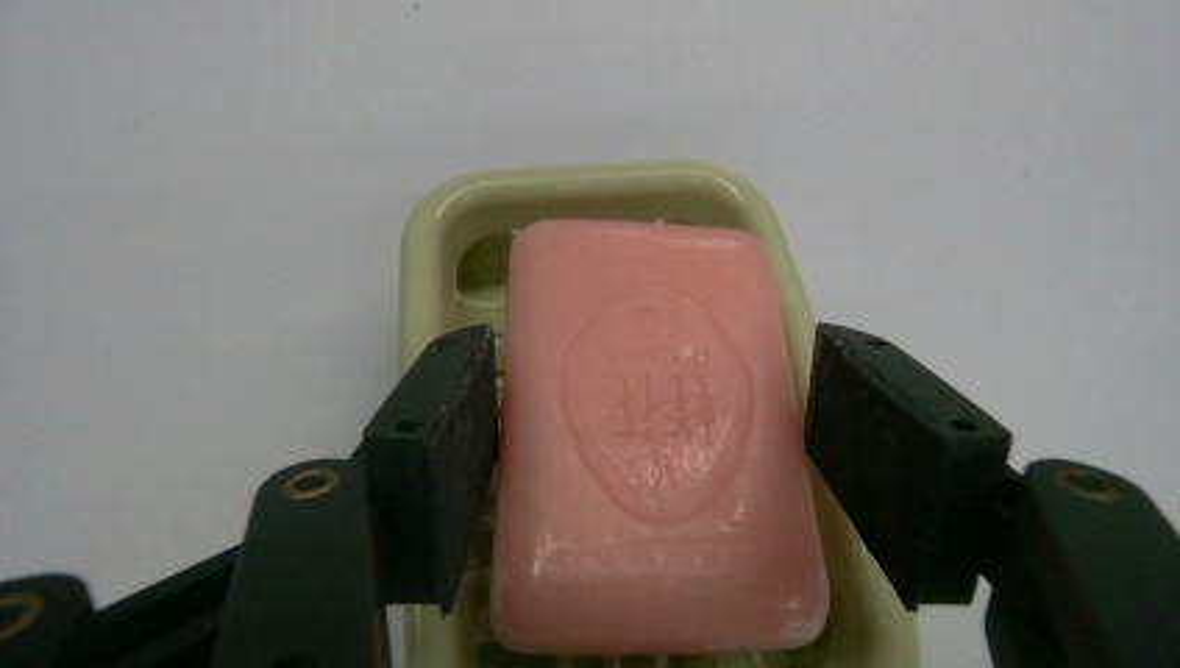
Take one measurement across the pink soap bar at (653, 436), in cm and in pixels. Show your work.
Actual span ≈ 4.4 cm
Opposite edges: (502, 436), (802, 436)
Apparent span = 802 - 502 = 300 px
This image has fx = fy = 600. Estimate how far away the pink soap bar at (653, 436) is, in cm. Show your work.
Distance from the camera = focal length × actual span / apparent span = 600 × 4.4 / 300 = 8.8 cm
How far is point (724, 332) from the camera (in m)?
0.092
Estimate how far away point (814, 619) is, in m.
0.077
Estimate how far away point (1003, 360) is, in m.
0.163
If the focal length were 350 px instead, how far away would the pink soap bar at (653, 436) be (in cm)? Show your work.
Distance from the camera = focal length × actual span / apparent span = 350 × 4.4 / 300 = 5.1 cm
